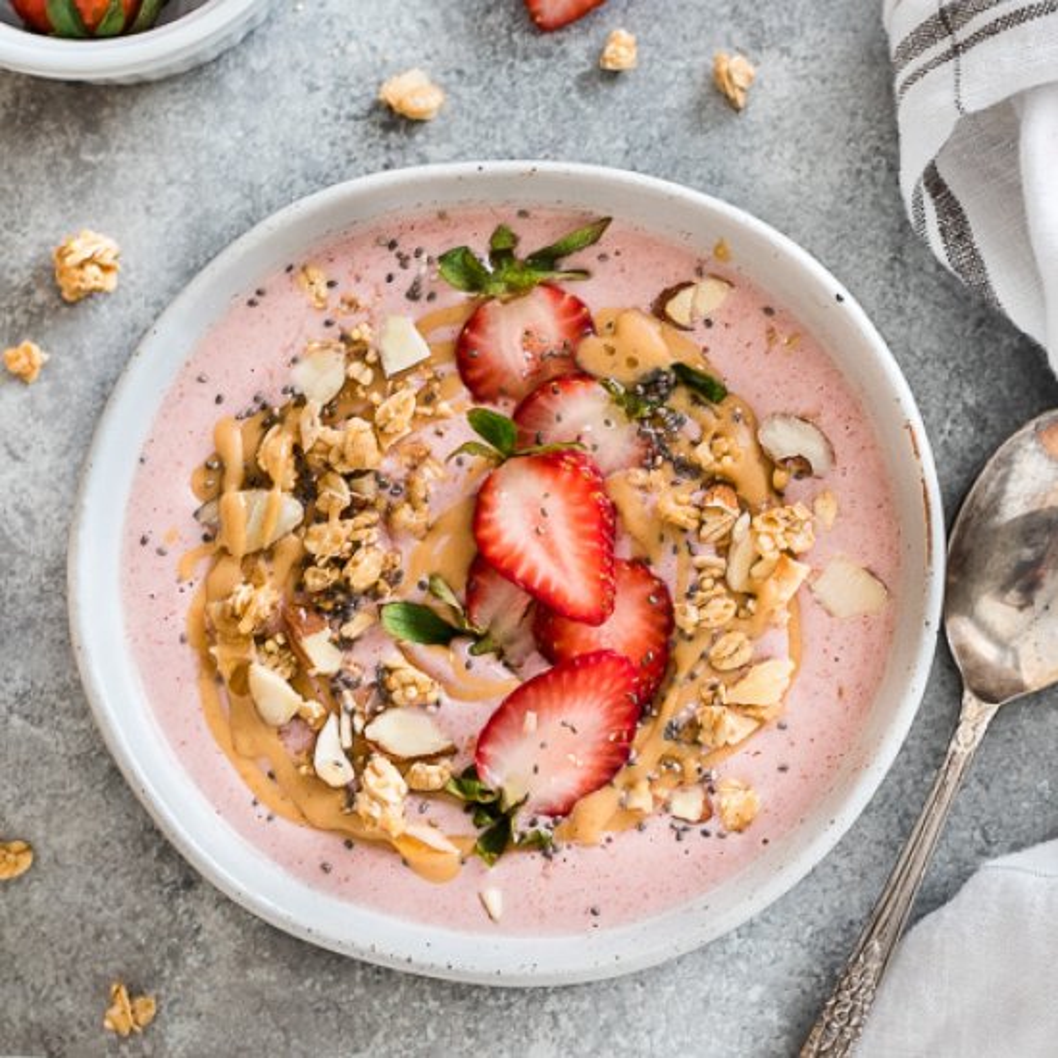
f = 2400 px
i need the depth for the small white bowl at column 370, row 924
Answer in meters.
0.442 m
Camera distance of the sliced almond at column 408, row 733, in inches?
17.5 in
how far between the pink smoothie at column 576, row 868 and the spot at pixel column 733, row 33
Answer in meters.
0.160 m
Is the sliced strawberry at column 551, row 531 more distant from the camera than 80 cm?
Nope
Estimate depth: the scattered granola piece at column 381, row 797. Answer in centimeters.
43.8 cm
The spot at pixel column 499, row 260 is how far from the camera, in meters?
0.438 m
